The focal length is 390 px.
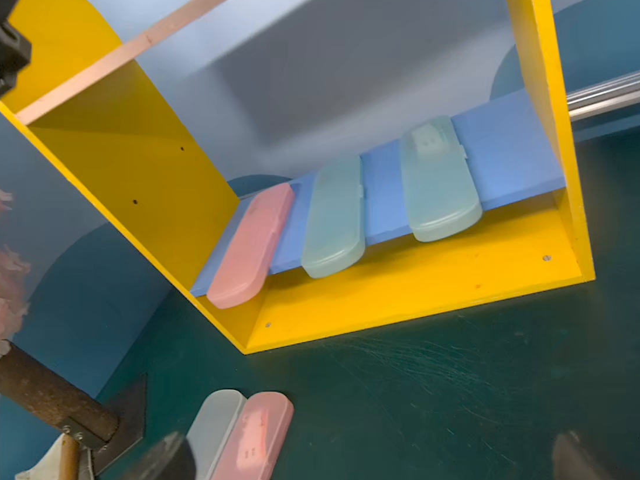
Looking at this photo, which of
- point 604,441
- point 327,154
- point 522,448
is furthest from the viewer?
point 327,154

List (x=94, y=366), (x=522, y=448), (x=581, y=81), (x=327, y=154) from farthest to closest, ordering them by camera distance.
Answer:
1. (x=94, y=366)
2. (x=327, y=154)
3. (x=581, y=81)
4. (x=522, y=448)

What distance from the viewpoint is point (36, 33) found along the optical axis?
0.486 meters

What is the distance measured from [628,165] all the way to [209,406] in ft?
2.247

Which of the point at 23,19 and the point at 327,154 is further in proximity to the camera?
the point at 327,154

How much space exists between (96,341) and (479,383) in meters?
0.765

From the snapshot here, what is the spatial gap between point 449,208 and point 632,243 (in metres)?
0.245

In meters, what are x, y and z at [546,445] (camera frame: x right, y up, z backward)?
(0.209, -0.176, -0.342)

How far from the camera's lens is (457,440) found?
15.27 inches

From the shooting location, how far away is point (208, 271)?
1.965 feet

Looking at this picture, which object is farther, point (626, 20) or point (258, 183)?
point (258, 183)

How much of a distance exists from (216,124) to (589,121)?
26.40 inches

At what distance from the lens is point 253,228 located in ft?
1.918

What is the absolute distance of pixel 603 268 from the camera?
429 millimetres

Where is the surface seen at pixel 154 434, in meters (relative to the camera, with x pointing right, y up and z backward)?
(-0.252, -0.280, -0.643)

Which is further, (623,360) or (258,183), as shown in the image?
(258,183)

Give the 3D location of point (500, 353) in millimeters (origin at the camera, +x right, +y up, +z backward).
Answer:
(206, -120, -425)

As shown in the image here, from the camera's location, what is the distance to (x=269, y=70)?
69.6 cm

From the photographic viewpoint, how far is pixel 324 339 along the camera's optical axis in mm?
590

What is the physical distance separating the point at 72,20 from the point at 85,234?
45.8 cm

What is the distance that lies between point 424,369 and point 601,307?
8.13 inches

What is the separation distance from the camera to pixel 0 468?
2.367 feet

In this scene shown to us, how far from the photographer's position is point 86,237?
2.885ft
